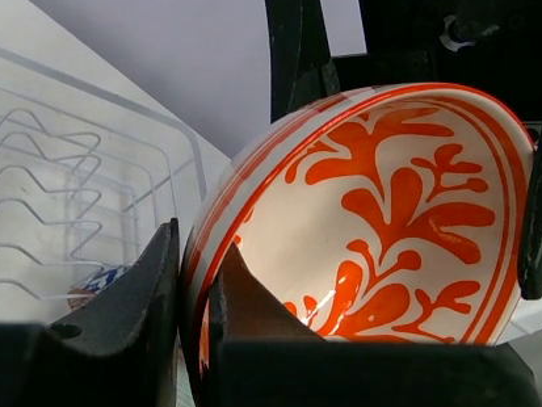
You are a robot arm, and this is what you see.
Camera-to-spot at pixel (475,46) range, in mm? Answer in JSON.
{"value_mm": 196}
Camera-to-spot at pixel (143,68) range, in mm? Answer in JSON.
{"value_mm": 707}
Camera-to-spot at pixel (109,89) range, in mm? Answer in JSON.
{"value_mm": 634}
